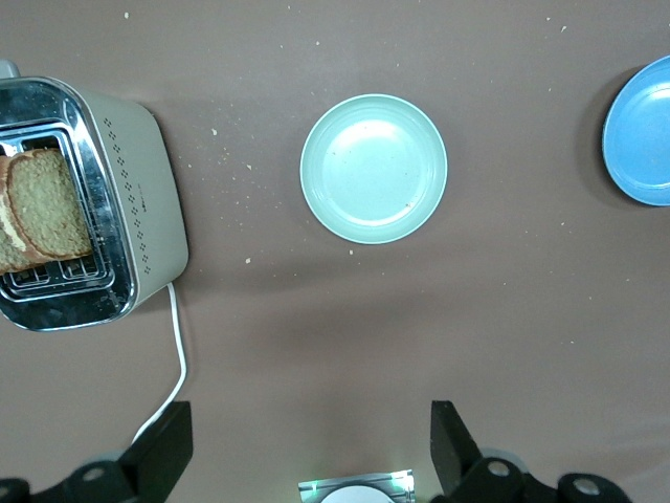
<question>Estimate the camera-relative 3D coordinates of the slice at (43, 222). Units: meters. Axes: x right, y down, z forward.</question>
<answer>[-0.277, -0.031, 0.377]</answer>
<question>Estimate the offset from the camera to the toaster in meters, expressed along x right, y down, z forward.</question>
<answer>[-0.232, -0.118, 0.406]</answer>
